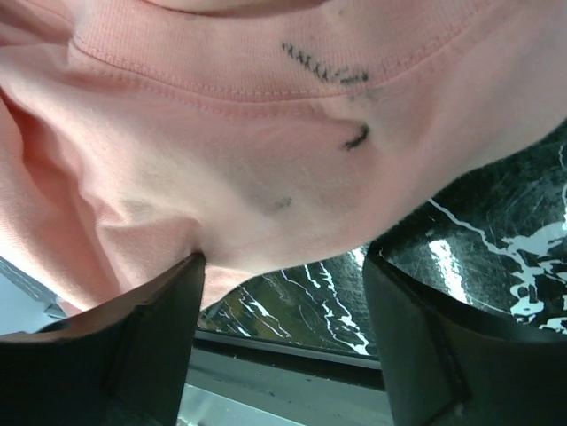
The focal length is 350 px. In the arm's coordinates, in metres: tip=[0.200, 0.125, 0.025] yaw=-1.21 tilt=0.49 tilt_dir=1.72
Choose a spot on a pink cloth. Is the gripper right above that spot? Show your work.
Pink cloth: at (267, 142)
Going straight down, the gripper lands at: (282, 262)
Error right in the picture ≈ 0.002 m
Error up in the picture ≈ 0.065 m
Picture right, in the arm's axes = (cos(yaw), sin(yaw)) = (cos(-1.21), sin(-1.21)) = (0.353, -0.936)
Picture up, in the arm's axes = (-sin(yaw), cos(yaw)) = (0.936, 0.353)
Move = error right · picture right + error up · picture up = 0.002 · (0.353, -0.936) + 0.065 · (0.936, 0.353) = (0.062, 0.021) m
New position = tip + move = (0.200, 0.125) + (0.062, 0.021) = (0.262, 0.146) m
Distance to move = √(0.062² + 0.021²) = 0.065 m
Lined up (within 0.02 m)? 0.065 ≥ 0.02, so no
